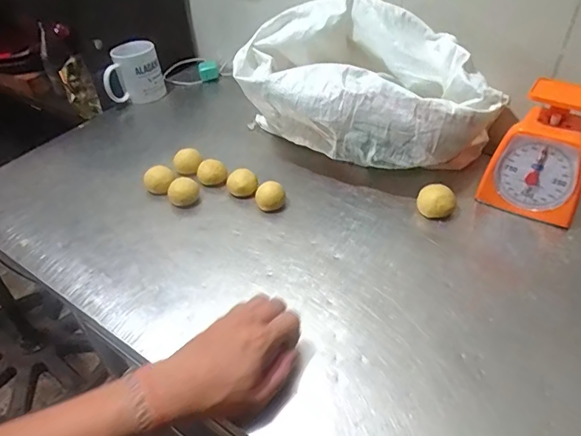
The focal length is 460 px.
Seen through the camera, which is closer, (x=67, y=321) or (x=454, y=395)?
(x=454, y=395)

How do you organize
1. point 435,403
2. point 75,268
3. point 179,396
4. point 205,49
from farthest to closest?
point 205,49, point 75,268, point 435,403, point 179,396

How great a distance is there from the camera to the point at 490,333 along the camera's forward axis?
19.61 inches

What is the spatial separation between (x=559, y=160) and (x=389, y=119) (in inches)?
8.63

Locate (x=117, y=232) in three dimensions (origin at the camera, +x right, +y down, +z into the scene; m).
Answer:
(-0.237, 0.020, 0.627)

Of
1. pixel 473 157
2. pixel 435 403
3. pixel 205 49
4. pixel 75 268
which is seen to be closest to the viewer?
pixel 435 403

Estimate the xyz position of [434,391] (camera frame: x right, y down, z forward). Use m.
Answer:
(0.141, 0.170, 0.450)

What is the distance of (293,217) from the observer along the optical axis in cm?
64.8

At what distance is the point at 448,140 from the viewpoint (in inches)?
23.87

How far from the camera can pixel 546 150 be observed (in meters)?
0.584

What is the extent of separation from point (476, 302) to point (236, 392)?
29.5 cm

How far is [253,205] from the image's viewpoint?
0.671m

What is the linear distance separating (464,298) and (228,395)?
29.5 cm

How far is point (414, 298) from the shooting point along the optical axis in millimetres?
531

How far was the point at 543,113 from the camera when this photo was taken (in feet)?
1.978

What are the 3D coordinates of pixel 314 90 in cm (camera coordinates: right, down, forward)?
(3.3, -17.6, 63.1)

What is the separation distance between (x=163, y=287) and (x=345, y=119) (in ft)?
1.059

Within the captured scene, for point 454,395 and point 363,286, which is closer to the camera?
point 454,395

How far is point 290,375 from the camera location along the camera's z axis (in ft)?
1.512

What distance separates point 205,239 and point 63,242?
0.188 m

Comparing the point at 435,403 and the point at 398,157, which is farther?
the point at 398,157

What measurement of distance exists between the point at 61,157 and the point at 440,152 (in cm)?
59.4

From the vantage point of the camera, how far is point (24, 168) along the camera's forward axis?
0.733 m
